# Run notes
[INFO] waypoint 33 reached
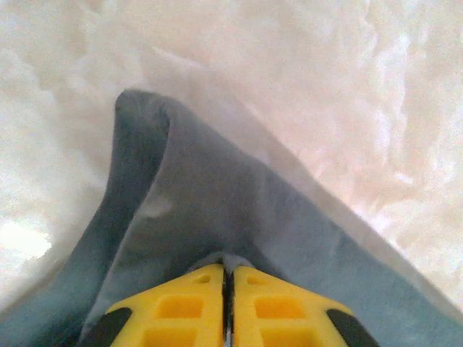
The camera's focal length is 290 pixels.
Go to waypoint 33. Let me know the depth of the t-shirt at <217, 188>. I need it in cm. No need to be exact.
12

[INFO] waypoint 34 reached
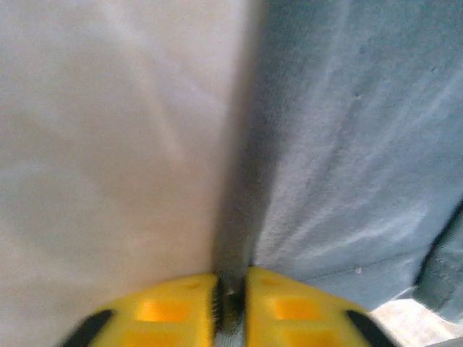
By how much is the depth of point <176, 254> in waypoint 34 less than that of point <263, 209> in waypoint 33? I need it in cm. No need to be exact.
5

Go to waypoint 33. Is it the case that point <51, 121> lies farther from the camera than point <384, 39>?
no

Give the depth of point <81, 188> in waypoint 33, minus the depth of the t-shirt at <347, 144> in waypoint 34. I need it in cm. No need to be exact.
3

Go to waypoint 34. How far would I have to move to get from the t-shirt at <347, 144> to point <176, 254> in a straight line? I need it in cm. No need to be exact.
6

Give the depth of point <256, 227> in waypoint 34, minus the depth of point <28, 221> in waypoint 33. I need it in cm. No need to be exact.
-3

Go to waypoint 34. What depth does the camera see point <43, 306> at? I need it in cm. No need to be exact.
6

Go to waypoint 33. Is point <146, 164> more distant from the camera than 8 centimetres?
yes

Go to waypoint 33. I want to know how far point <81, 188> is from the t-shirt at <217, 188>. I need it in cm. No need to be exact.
5

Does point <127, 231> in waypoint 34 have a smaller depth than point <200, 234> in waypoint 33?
yes

